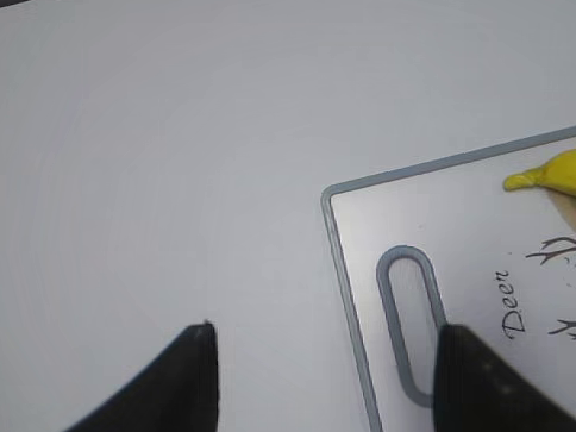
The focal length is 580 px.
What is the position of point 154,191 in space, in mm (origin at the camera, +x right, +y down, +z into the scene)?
(-105, -20, 463)

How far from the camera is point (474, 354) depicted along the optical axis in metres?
0.102

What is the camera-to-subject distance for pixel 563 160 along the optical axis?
379 mm

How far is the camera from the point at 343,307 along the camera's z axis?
41.8 cm

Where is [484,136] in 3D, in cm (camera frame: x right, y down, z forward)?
(14.3, -5.8, 41.8)

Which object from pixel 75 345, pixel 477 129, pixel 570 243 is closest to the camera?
pixel 570 243

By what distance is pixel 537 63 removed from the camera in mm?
419

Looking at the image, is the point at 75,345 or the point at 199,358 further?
the point at 75,345

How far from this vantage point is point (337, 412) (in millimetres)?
407

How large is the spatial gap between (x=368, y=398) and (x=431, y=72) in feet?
0.791

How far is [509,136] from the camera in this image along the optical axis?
414 millimetres

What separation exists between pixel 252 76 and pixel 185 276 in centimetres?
16.5

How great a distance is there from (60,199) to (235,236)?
14.8 centimetres

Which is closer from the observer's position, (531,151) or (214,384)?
(214,384)

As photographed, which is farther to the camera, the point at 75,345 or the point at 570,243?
the point at 75,345

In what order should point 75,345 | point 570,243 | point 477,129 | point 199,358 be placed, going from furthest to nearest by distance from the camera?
point 75,345 → point 477,129 → point 570,243 → point 199,358

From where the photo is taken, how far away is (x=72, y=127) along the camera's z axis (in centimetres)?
48.7

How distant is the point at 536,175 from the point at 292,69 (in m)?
0.198

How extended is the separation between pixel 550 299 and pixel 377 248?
12.0 centimetres

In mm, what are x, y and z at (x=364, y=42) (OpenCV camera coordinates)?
(59, -134, 449)

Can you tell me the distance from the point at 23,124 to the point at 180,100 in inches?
5.34

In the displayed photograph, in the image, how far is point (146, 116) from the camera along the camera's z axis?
1.561ft

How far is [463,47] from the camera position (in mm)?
432
